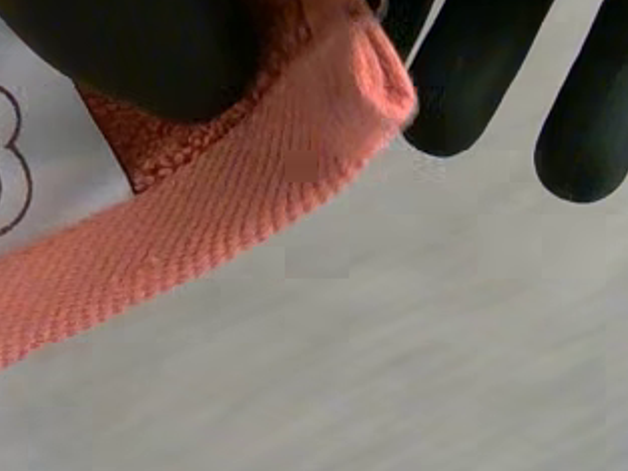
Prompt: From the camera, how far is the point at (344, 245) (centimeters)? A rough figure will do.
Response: 54 cm.

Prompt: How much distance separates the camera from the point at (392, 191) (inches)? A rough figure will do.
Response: 21 in.

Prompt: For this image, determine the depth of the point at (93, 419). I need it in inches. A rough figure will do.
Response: 21 in.

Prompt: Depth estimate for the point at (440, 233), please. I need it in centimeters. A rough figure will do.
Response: 55 cm.

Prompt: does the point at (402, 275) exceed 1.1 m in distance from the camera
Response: No.

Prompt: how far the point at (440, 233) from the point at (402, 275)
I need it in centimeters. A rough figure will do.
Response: 4 cm.

